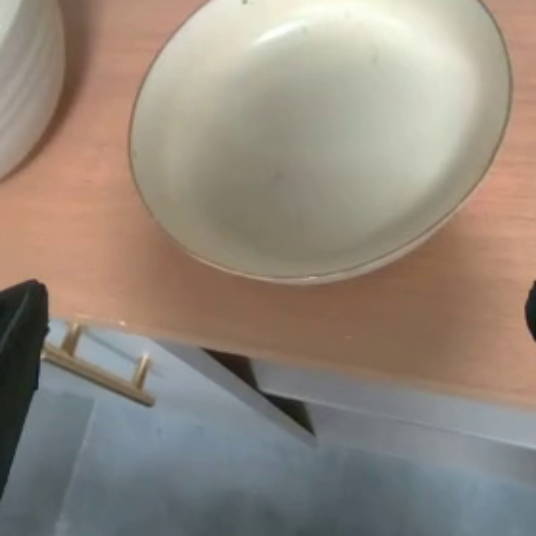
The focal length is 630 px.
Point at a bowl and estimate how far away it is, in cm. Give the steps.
Position in the image: (327, 93)
Edge pixels: (131, 125), (504, 125)
Size in the image = 504 - 131 = 373 px
True size: about 14.7 cm
Distance from the camera = focal length * true size / size in the image = 630 * 14.7 / 373 = 24.8 cm
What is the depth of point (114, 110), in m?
0.306
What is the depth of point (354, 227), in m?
0.249
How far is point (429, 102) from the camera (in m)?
0.252
